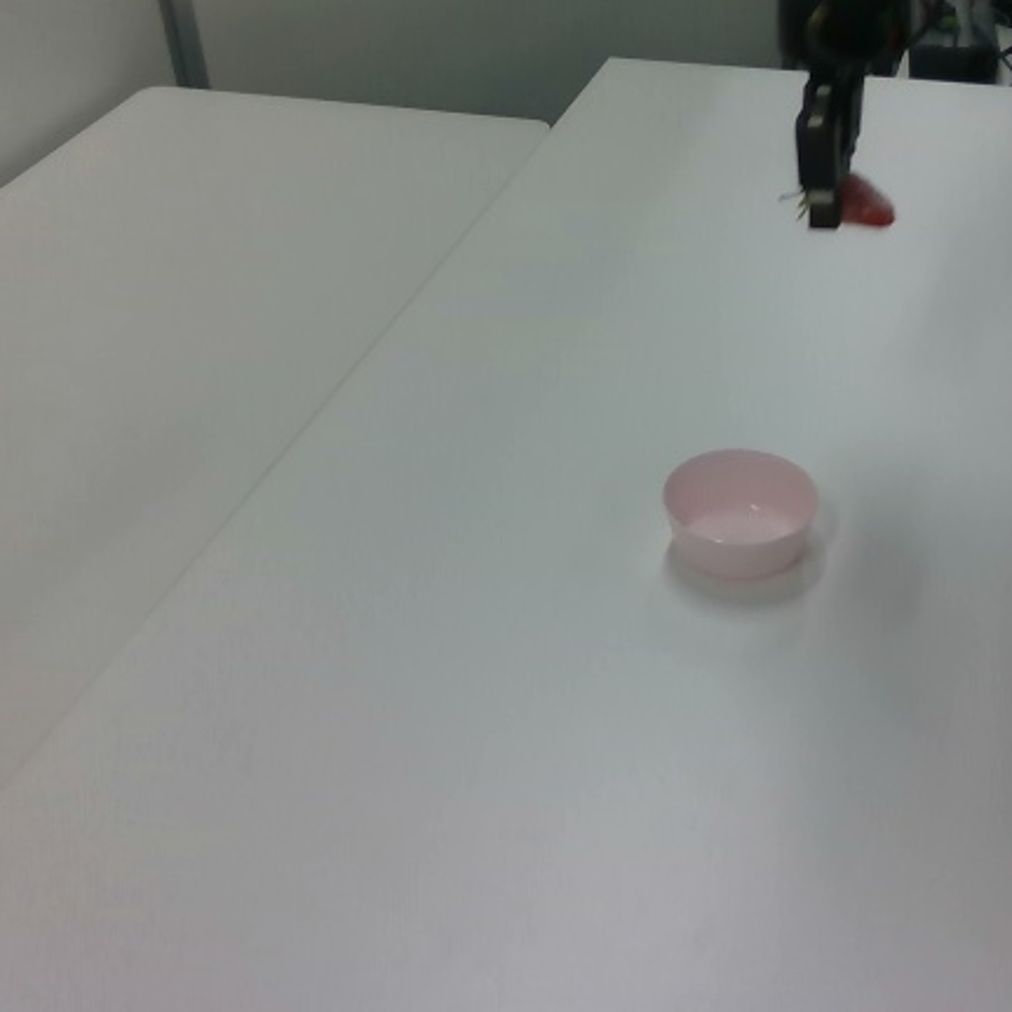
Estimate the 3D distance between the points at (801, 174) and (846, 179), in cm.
8.2
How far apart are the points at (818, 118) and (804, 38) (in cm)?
5.4
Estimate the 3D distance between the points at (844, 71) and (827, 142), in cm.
5.5
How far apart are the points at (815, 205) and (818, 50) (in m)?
0.114
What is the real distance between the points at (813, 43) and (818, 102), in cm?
3.8
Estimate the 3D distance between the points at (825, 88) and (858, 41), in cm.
3.7
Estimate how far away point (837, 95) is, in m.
0.962
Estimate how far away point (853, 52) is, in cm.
94.9
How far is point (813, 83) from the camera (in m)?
0.964
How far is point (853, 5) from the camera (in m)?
0.931
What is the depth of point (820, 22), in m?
0.941
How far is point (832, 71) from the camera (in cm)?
95.6
